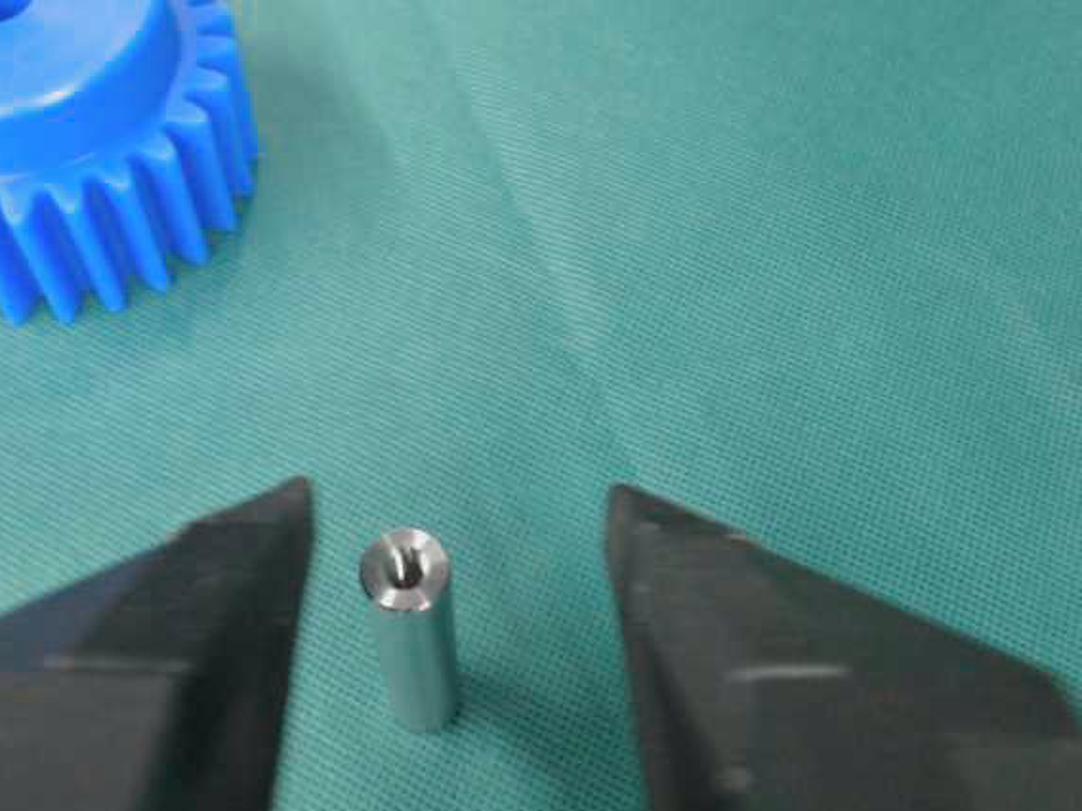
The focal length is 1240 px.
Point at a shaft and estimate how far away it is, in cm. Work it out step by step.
Location: (413, 628)
Endpoints: (375, 633), (453, 627)
Span in pixels = sqrt((453 - 375)^2 + (633 - 627)^2) = 78 px
True span ≈ 1.0 cm
Depth = focal length * true span / span in pixels = 1240 * 1.0 / 78 = 15.9 cm
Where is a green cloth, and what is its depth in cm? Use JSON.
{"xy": [775, 247], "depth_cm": 24.1}
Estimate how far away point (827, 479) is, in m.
0.21
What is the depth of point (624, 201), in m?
0.25
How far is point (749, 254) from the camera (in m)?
0.24
